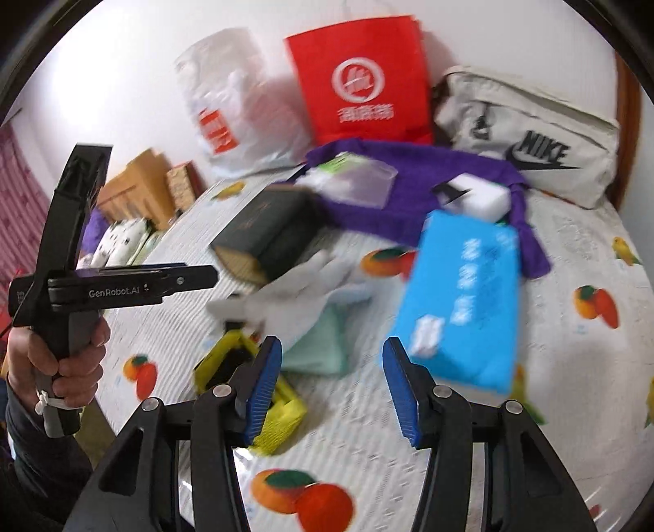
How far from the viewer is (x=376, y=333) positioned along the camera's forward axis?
0.22m

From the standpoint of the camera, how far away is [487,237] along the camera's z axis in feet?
0.59

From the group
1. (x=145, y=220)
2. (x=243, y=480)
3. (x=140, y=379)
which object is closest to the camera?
(x=243, y=480)

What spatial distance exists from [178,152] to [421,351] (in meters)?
0.99

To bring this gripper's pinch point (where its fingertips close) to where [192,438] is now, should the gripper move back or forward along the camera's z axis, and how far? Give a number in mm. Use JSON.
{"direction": "back", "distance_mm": 79}

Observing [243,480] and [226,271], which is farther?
[226,271]

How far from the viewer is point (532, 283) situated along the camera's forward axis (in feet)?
0.67

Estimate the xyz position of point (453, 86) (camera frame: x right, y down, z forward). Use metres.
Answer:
(0.195, -0.307, 0.281)

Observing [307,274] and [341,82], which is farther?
[341,82]

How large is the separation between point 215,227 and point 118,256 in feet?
3.14

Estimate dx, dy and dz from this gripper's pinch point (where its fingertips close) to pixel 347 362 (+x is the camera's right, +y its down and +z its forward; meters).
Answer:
(0.011, 0.034, 0.074)

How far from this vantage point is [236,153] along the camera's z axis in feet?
1.42

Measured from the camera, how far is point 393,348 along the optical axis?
10.2cm

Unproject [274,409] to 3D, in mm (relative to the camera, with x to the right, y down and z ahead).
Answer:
(-43, 97, 166)

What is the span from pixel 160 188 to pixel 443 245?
1.02 m

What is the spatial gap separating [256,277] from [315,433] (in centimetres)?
16.5

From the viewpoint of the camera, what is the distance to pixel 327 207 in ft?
0.99

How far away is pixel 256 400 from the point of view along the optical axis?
0.241ft

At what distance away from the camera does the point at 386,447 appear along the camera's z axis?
151 millimetres

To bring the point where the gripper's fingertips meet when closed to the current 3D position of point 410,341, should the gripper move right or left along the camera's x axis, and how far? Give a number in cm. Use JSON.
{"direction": "right", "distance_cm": 4.7}

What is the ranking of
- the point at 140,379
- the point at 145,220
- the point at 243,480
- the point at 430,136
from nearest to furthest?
the point at 243,480 → the point at 140,379 → the point at 430,136 → the point at 145,220

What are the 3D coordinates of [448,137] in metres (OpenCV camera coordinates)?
(0.217, -0.264, 0.381)

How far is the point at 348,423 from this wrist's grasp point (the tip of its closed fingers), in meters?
0.08

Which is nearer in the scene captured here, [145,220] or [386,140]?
[386,140]

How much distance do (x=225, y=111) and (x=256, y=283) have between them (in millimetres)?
339

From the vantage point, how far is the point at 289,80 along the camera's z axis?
446mm

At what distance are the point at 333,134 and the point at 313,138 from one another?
0.194 ft
